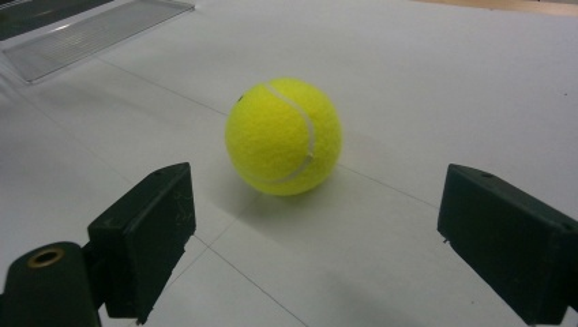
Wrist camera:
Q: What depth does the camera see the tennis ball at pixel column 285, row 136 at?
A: Approx. 14.2 cm.
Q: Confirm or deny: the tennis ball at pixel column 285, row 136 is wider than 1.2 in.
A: Yes.
